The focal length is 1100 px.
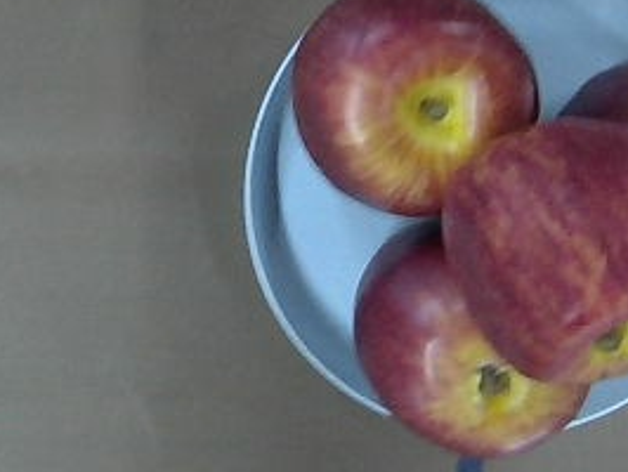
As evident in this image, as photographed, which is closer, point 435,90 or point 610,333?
point 610,333

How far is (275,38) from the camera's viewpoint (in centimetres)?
39.5

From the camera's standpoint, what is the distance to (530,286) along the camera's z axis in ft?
0.967

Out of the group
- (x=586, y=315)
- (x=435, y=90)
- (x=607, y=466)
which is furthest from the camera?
(x=607, y=466)

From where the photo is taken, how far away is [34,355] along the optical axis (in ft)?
1.346

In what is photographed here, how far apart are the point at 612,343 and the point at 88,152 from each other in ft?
0.631

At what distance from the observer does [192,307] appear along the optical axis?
1.359 feet

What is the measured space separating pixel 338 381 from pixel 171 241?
0.259ft

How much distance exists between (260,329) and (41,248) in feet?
0.289

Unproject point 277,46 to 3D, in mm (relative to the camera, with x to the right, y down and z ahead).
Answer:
(-13, -69, 395)

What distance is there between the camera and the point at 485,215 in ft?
0.994

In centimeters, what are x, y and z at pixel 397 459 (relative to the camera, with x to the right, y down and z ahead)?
(3.1, 8.5, 43.9)

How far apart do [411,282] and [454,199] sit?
0.171ft

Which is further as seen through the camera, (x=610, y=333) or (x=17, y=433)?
(x=17, y=433)

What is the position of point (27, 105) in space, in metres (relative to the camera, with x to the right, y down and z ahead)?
(-0.104, -0.047, 0.388)

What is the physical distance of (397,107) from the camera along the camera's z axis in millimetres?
334

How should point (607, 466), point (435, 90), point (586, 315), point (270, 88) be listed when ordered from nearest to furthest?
point (586, 315) < point (435, 90) < point (270, 88) < point (607, 466)

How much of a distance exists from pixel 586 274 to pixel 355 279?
0.430 ft

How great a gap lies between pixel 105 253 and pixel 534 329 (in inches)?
6.82

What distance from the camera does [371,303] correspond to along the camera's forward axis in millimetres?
373

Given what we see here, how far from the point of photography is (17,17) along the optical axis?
380 millimetres

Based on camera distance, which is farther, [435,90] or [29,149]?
[29,149]

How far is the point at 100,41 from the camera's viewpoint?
386mm
